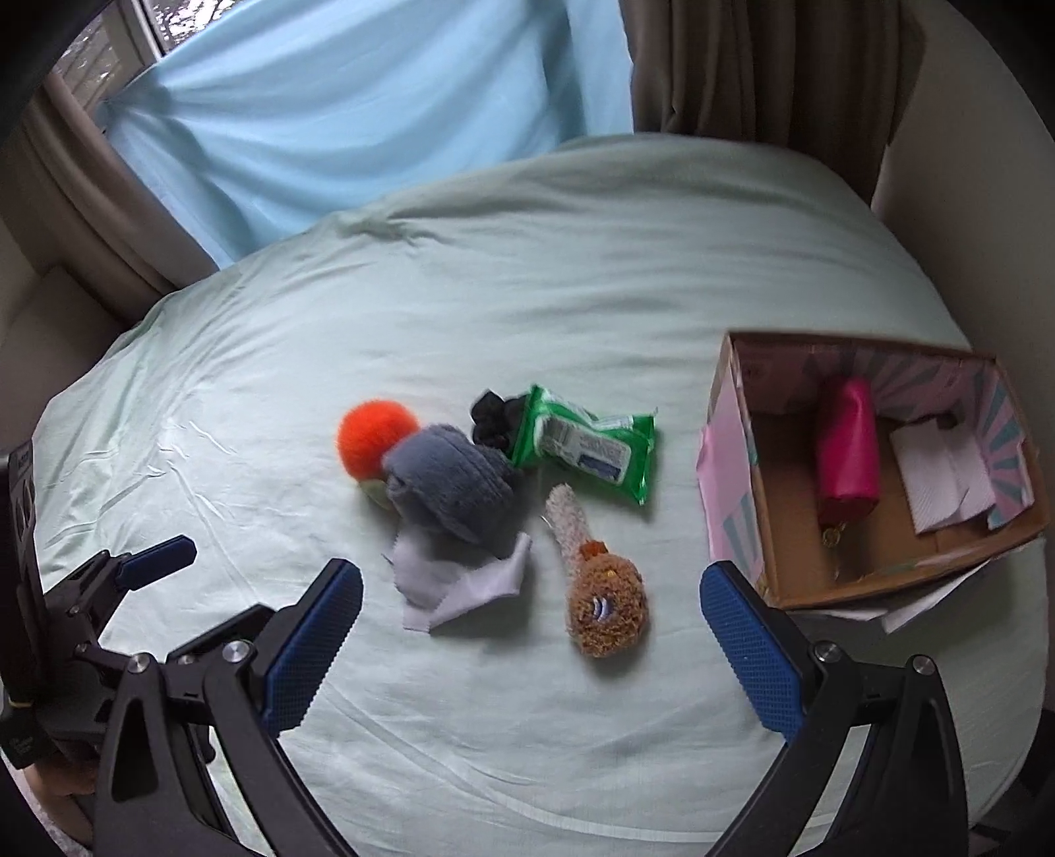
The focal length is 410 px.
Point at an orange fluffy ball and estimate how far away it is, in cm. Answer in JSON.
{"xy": [374, 439], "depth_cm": 30.0}
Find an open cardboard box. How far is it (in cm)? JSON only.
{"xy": [739, 508], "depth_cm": 21.1}
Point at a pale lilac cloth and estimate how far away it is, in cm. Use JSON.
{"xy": [462, 584], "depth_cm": 27.1}
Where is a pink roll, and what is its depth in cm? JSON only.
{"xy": [848, 449], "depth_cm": 21.1}
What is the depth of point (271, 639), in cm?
7.1
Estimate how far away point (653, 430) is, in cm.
30.6
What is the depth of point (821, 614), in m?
0.153
